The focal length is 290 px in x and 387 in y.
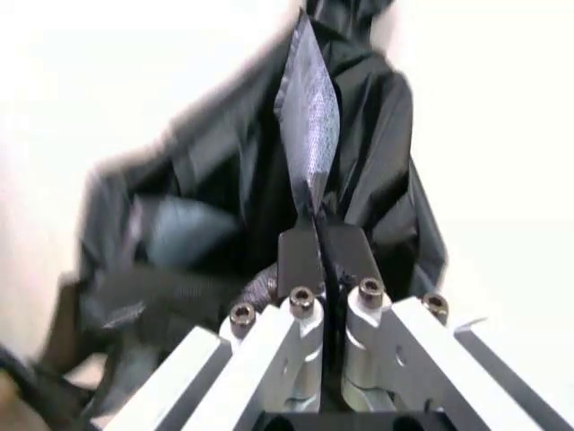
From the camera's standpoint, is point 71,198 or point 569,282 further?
point 71,198

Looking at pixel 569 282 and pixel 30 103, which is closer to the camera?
pixel 569 282

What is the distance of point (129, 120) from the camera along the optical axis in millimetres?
361

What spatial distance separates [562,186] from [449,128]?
93 mm

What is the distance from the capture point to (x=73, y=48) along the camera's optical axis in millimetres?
374

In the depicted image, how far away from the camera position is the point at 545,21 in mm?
228

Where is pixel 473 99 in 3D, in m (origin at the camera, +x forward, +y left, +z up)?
(0.249, -0.165, 0.077)

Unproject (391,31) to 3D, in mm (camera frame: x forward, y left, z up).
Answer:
(264, -99, 127)

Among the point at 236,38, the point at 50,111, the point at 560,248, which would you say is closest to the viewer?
the point at 560,248

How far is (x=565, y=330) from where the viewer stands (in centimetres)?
24.7

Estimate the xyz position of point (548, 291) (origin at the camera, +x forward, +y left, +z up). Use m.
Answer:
(0.248, -0.229, -0.047)

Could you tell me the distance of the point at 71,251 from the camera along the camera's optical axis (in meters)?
0.42

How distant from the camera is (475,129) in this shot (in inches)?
9.90

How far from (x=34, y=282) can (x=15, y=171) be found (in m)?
0.13

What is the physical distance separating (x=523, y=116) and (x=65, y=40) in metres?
0.51

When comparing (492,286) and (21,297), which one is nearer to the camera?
(492,286)

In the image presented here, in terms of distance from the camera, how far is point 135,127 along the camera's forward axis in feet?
1.18

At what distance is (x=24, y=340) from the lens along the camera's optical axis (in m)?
0.48

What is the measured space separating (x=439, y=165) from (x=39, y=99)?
50.5 centimetres

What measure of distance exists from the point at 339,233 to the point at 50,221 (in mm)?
478

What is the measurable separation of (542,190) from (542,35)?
0.305 ft

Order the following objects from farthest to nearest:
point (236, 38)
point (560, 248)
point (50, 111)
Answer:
point (50, 111), point (236, 38), point (560, 248)

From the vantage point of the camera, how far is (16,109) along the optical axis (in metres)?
0.42
